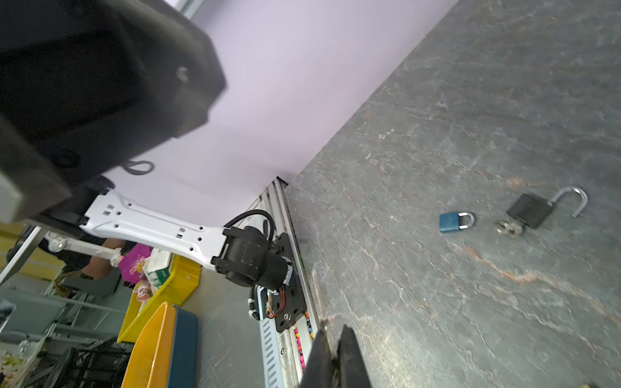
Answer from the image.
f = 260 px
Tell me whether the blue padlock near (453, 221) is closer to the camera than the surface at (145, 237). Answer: Yes
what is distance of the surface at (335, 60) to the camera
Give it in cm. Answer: Approximately 62.7 centimetres
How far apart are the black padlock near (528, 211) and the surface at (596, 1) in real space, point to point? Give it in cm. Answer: Approximately 33.1 centimetres
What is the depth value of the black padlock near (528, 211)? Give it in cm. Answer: Approximately 26.6 centimetres
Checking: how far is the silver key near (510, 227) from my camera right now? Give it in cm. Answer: Approximately 27.7 centimetres
